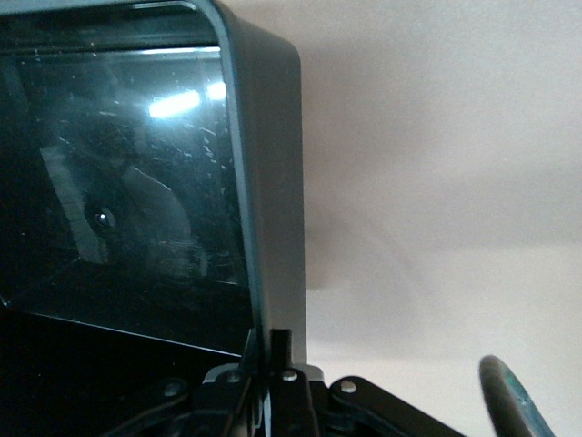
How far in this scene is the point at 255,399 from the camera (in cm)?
12.7

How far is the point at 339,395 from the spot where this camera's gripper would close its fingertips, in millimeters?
64

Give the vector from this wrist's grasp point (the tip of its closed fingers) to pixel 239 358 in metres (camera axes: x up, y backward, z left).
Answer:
(-0.042, -0.096, 0.029)

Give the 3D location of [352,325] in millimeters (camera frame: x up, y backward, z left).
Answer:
(-88, -293, -49)

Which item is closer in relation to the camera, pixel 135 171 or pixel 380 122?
pixel 380 122

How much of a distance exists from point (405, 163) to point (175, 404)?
17.7cm

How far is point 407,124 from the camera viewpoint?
20.4 centimetres

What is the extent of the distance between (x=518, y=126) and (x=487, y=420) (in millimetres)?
266

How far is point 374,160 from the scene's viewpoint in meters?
0.219

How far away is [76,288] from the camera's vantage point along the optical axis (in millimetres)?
299

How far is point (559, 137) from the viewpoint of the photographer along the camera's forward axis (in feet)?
0.622

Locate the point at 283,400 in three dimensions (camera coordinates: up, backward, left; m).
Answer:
(-0.052, -0.101, 0.003)

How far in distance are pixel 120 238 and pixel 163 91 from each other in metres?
0.127

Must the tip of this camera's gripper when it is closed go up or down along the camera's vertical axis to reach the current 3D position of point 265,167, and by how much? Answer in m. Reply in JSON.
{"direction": "up", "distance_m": 0.078}

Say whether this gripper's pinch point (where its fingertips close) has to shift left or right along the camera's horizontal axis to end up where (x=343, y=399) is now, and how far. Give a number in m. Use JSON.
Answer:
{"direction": "right", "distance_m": 0.026}

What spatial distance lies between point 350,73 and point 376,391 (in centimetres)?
16.2

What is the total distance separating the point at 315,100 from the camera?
0.684 ft

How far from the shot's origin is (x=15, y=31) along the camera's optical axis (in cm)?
20.1

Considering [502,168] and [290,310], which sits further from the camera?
[502,168]

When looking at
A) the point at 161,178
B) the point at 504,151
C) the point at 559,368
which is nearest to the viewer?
the point at 504,151

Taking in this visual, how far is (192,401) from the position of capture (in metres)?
0.108

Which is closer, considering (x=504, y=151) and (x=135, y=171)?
(x=504, y=151)

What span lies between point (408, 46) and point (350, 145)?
0.062 meters

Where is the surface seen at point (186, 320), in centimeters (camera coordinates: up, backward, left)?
(-7.9, -27.5, 8.4)

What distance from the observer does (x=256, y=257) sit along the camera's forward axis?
0.119 m

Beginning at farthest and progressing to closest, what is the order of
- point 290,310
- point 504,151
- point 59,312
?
point 59,312 > point 504,151 > point 290,310

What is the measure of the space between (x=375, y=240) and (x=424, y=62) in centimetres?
11.7
